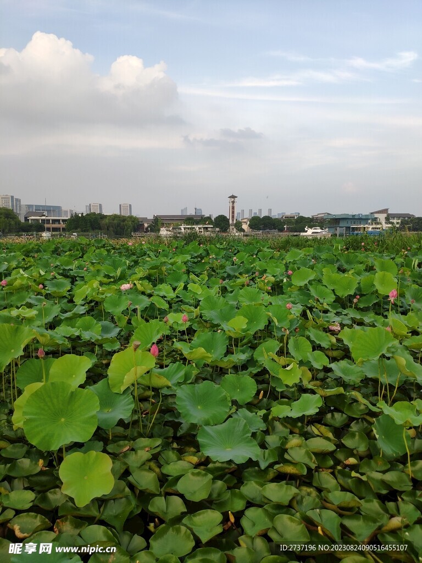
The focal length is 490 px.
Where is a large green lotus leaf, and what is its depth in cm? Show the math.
Location: (60, 415)
Edge pixels: (23, 425), (99, 404)
Size in the image = sqrt((99 - 23)^2 + (425 - 404)^2) = 79 px
Actual size: about 48.0 cm
Distance = focal length * actual size / size in the image = 490 * 48.0 / 79 = 297.7 cm
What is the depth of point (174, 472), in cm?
303.8
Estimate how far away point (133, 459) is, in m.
3.066
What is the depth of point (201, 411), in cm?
316.2
